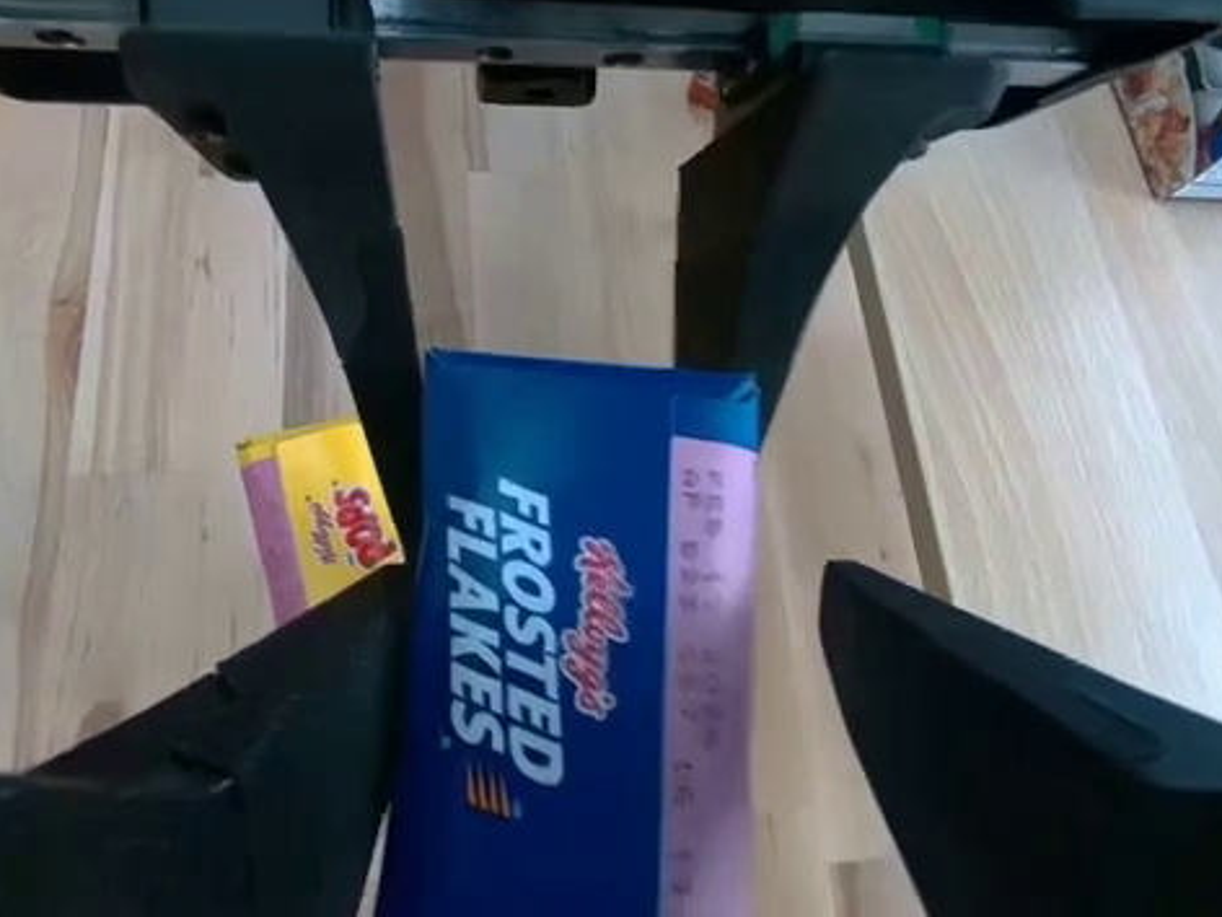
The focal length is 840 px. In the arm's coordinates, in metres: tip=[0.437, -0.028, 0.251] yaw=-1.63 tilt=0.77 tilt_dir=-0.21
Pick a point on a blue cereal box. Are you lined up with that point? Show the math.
Blue cereal box: pixel (576, 778)
Where the gripper would land if lowered vertically: (631, 594)
Gap right in the picture ≈ -0.010 m
Gap up in the picture ≈ -0.024 m
Picture right, in the arm's axes = (cos(yaw), sin(yaw)) = (cos(-1.63), sin(-1.63)) = (-0.059, -0.998)
Picture up, in the arm's axes = (-sin(yaw), cos(yaw)) = (0.998, -0.059)
Move = gap right × picture right + gap up × picture up = -0.010 × (-0.059, -0.998) + (-0.024) × (0.998, -0.059) = (-0.023, 0.011) m
New position = tip + move = (0.437, -0.028) + (-0.023, 0.011) = (0.414, -0.017) m
Length of the move = √((-0.023)² + 0.011²) = 0.025 m
Lined up (within 0.02 m)? 0.025 ≥ 0.02, so no
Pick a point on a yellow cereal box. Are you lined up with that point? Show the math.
Yellow cereal box: pixel (322, 524)
Where the gripper would land if lowered vertically: (631, 594)
Gap right in the picture ≈ -0.057 m
Gap up in the picture ≈ 0.047 m
Picture right, in the arm's axes = (cos(yaw), sin(yaw)) = (cos(-1.63), sin(-1.63)) = (-0.059, -0.998)
Picture up, in the arm's axes = (-sin(yaw), cos(yaw)) = (0.998, -0.059)
Move = gap right × picture right + gap up × picture up = -0.057 × (-0.059, -0.998) + 0.047 × (0.998, -0.059) = (0.050, 0.054) m
New position = tip + move = (0.437, -0.028) + (0.050, 0.054) = (0.487, 0.026) m
Length of the move = √(0.050² + 0.054²) = 0.074 m
Lined up (within 0.02 m)? 0.074 ≥ 0.02, so no
